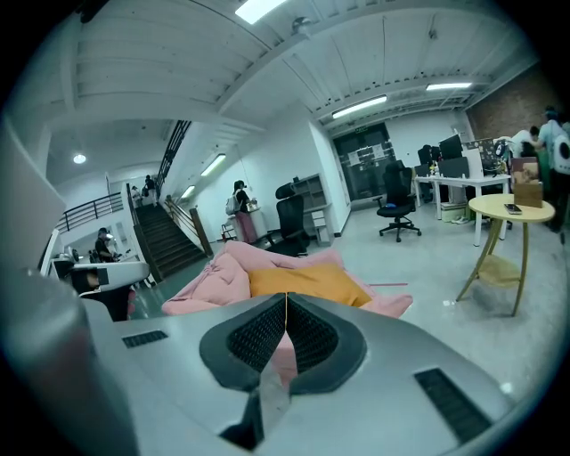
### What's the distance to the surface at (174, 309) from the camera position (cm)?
Around 20.1cm.

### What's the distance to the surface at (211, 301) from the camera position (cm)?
Around 32.4cm.

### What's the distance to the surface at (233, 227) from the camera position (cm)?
Around 345.6cm.

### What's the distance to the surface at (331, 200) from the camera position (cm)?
Around 239.2cm.

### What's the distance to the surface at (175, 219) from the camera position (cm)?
Around 397.1cm.

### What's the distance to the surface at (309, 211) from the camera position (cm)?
Around 232.4cm.

